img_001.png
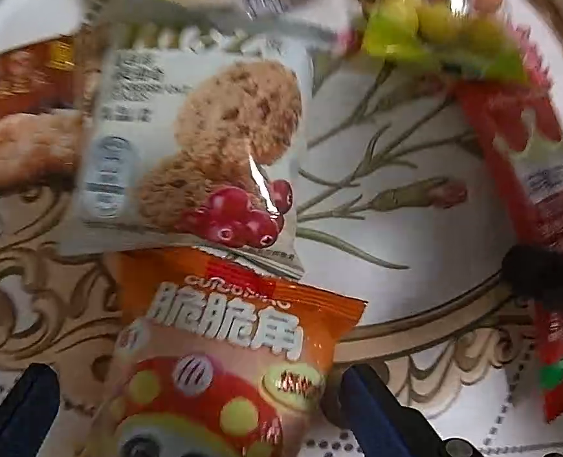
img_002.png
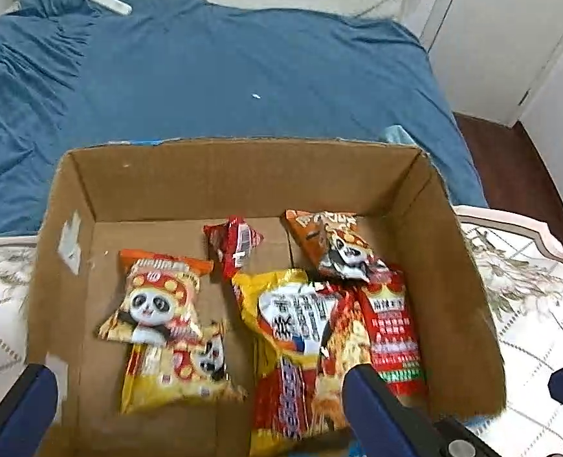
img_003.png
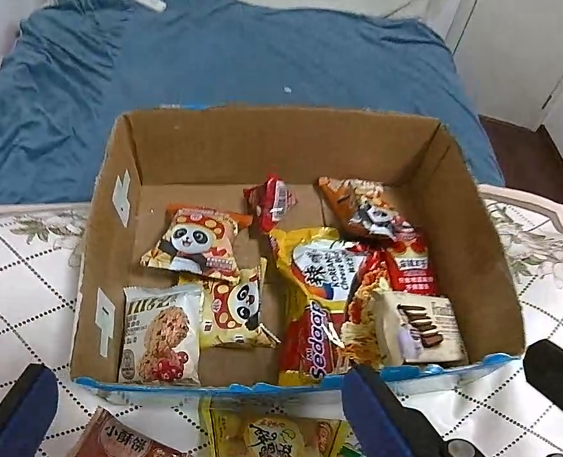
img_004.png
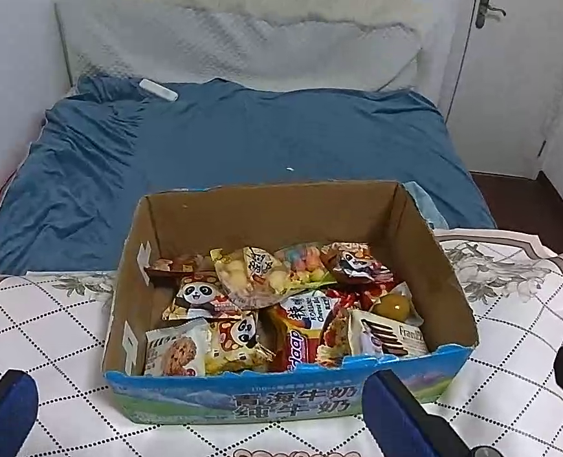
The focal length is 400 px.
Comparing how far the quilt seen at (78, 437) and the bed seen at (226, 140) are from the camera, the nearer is the quilt.
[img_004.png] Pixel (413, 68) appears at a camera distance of 155.8 centimetres.
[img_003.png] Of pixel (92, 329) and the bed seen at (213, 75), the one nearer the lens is pixel (92, 329).
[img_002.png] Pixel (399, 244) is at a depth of 41.0 centimetres.
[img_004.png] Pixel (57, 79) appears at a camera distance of 134.3 centimetres.
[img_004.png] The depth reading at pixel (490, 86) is 172.8 centimetres.
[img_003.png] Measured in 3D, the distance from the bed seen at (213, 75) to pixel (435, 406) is 98.5 centimetres.
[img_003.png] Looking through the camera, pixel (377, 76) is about 118.3 centimetres away.
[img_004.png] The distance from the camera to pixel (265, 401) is 32.1 centimetres.
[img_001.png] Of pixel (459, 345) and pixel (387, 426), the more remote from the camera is pixel (459, 345).
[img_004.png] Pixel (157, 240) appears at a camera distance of 49.2 centimetres.
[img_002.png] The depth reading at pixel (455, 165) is 106.4 centimetres.
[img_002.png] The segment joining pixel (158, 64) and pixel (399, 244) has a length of 89.5 centimetres.
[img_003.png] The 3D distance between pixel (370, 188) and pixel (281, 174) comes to 10.0 centimetres.
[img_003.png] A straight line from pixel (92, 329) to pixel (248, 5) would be 136.3 centimetres long.
